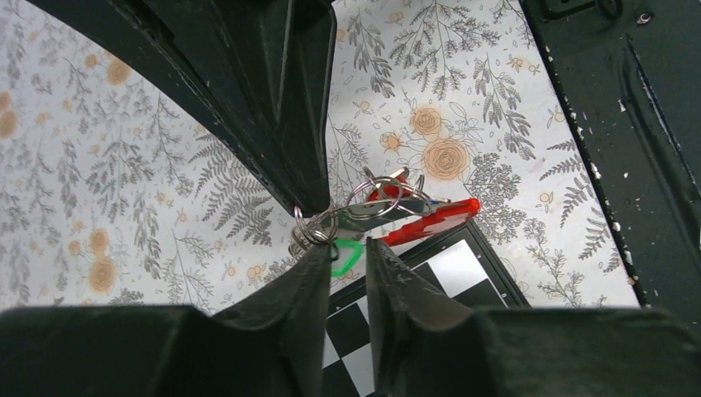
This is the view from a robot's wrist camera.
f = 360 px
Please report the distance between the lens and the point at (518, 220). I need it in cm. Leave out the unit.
30.6

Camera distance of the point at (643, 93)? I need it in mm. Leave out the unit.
294

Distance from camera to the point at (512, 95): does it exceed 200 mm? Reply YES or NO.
YES.

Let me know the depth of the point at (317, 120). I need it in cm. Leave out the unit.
13.6

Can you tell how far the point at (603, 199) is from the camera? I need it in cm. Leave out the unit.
29.1

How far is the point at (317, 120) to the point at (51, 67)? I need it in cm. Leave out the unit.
57.0

